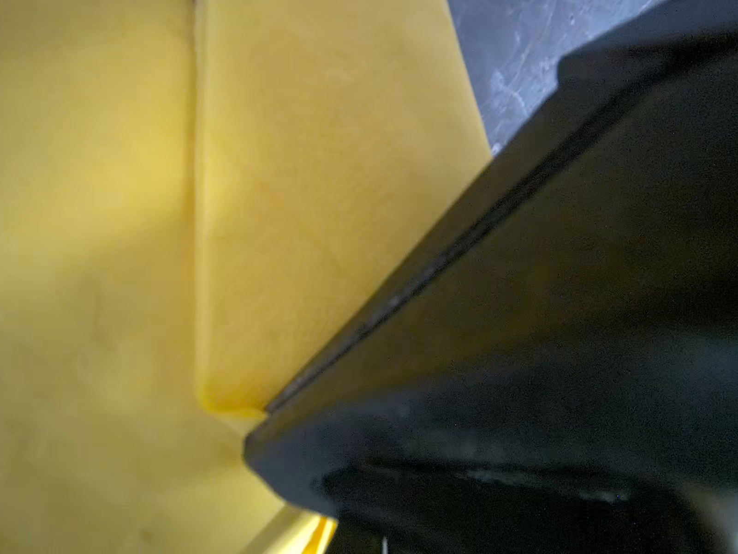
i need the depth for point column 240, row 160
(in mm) about 61 mm
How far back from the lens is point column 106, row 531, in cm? about 6.5 cm
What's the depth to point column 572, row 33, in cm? about 10.9 cm
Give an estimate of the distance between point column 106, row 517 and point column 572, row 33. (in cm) about 18.5 cm
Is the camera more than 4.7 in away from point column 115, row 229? no
